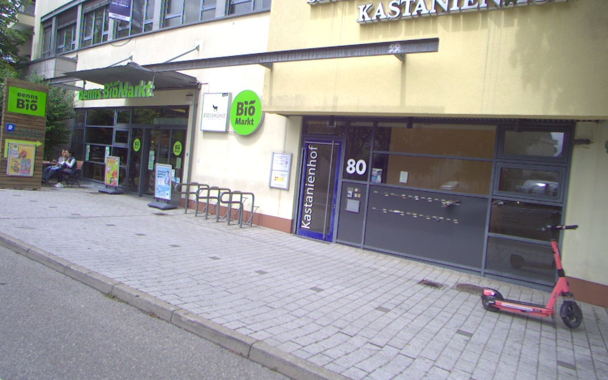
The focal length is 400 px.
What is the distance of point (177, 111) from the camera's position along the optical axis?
47.4 ft

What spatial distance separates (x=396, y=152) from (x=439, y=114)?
2.90 metres

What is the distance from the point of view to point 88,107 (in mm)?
15528

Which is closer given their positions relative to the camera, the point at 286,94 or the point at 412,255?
the point at 412,255

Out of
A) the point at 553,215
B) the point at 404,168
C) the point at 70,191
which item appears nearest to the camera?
the point at 404,168

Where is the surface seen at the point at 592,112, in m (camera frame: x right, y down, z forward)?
(4.13, -1.06, 5.70)

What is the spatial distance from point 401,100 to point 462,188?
113 inches

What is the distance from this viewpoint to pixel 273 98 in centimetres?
874

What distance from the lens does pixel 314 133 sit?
9.35 m

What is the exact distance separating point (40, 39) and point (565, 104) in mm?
22530

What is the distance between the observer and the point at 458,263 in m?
7.50

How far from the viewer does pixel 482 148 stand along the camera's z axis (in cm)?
864

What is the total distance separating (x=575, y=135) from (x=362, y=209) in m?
3.97

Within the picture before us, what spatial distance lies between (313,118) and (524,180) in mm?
5170

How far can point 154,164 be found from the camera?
13.0 meters

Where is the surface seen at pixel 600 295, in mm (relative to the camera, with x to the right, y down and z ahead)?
(4620, 1576, 6262)

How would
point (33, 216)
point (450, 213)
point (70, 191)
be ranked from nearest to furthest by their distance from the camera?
point (450, 213)
point (33, 216)
point (70, 191)

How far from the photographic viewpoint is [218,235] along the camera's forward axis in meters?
8.54

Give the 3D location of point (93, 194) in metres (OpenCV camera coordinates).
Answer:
(-6.73, 0.13, 13.01)

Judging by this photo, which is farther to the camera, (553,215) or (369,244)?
(553,215)

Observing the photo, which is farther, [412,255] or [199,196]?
[199,196]

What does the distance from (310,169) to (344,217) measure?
1.34 metres

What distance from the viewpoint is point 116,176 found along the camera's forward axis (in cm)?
1321
